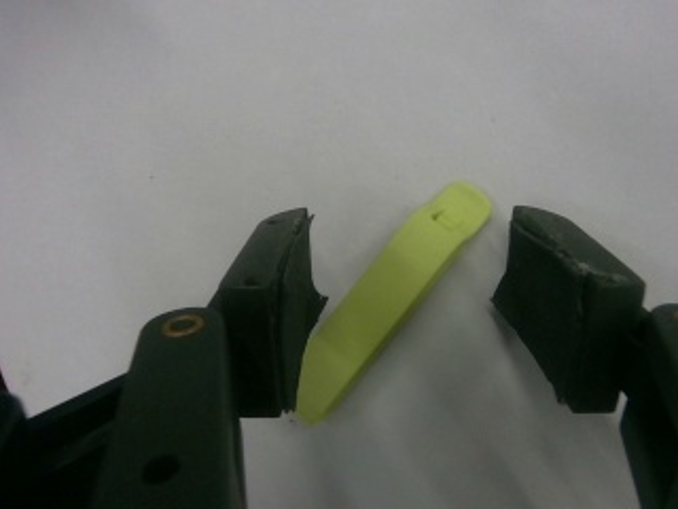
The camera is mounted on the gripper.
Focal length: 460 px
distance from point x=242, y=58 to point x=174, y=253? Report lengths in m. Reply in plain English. The distance separating point x=242, y=58 and point x=174, y=253 is roughly 0.061 meters.
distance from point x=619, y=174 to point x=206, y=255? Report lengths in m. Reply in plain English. The distance separating point x=619, y=174 and point x=206, y=255 is roughly 0.107 meters.
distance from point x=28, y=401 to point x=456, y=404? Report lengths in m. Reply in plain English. The distance separating point x=28, y=401 and point x=456, y=404 is roughly 0.119 meters.
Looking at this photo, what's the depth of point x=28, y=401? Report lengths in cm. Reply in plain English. Looking through the camera, point x=28, y=401 is about 13.6 centimeters away.
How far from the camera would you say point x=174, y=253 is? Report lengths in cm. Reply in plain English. Looking through the camera, point x=174, y=253 is about 13.3 centimeters away.
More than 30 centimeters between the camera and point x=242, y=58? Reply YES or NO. NO.
